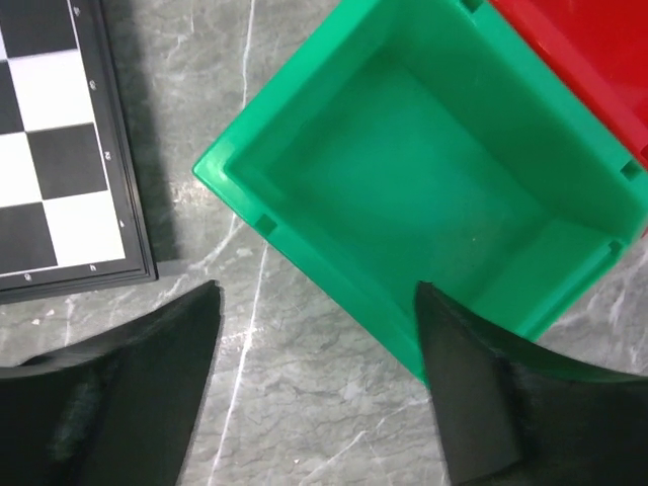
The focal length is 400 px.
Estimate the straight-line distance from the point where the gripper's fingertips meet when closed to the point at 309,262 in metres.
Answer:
0.012

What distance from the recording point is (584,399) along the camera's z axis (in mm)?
48

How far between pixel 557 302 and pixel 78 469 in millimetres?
198

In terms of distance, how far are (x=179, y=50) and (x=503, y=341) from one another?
0.218 metres

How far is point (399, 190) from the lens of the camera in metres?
0.228

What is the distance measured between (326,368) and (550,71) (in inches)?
7.45

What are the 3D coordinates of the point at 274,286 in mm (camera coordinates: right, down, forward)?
(-33, 26, 235)

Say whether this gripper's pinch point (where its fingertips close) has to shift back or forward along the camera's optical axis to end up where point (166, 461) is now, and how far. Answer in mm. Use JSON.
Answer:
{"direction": "back", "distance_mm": 50}

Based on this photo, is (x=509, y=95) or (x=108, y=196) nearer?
(x=509, y=95)

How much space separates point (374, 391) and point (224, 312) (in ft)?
0.338

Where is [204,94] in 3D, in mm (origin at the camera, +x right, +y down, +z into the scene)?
(-71, -81, 220)

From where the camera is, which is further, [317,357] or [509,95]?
[317,357]

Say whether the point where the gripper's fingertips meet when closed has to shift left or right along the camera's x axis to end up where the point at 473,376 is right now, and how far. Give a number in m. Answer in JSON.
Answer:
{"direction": "right", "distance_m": 0.036}

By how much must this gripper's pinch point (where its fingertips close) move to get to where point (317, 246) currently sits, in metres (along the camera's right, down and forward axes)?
(-0.001, -0.016, 0.017)

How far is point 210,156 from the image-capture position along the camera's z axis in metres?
0.149

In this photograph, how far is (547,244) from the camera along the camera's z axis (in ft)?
0.730

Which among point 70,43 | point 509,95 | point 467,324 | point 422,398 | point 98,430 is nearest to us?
point 98,430

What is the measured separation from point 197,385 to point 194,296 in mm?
27

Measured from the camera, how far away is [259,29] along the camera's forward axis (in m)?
0.216

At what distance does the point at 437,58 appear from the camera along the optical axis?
0.604 ft

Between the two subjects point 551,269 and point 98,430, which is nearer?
point 98,430

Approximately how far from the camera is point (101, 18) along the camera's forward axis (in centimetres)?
19.9

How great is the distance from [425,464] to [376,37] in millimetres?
250

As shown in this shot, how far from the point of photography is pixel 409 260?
0.767 ft

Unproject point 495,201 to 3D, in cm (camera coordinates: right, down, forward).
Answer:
(9.5, -2.3, 23.0)

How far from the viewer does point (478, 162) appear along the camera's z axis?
0.745 feet

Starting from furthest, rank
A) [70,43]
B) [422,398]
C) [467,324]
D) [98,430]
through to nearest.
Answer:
1. [422,398]
2. [70,43]
3. [467,324]
4. [98,430]
